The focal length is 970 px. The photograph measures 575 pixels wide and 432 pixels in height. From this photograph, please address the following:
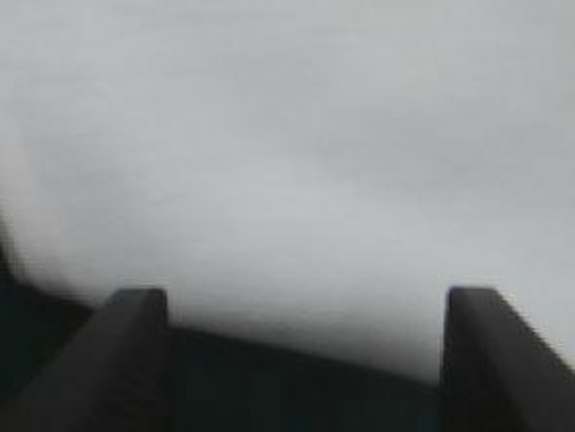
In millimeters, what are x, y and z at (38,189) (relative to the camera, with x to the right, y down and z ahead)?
(-35, -4, 139)

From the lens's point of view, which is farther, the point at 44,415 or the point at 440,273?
the point at 440,273

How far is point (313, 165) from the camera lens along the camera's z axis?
0.476 feet

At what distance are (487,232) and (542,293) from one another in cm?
1.3

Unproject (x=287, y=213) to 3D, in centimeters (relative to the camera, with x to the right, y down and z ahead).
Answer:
(0.0, 0.0, 14.5)

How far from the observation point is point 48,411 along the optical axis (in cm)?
9.0

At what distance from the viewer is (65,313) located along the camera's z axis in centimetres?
14.1

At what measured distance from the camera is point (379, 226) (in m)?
0.148

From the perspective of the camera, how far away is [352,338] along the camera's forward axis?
0.148 metres

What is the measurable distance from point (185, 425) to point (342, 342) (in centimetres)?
2.6

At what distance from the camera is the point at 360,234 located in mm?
147

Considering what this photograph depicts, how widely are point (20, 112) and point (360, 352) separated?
61mm

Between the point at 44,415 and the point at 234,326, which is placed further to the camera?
the point at 234,326

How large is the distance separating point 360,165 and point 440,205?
0.56 inches

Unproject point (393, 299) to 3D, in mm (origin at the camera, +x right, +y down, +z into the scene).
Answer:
(16, 12, 149)

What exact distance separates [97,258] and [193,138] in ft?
0.072

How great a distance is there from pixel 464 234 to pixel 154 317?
5.9cm

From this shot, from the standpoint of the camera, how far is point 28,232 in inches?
5.47

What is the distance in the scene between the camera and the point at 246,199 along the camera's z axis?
5.65 inches

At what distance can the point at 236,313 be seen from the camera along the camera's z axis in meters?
0.145
